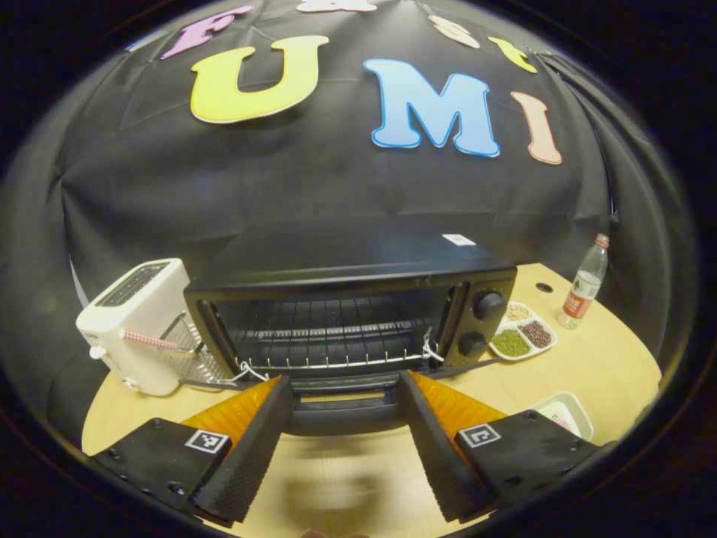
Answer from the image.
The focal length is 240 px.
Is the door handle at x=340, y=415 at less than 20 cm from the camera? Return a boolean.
True
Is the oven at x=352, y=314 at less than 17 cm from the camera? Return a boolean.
False
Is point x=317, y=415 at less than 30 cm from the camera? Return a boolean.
True
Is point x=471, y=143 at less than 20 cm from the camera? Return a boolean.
False
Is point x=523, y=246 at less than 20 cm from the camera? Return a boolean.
False
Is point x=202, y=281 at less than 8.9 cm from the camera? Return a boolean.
False
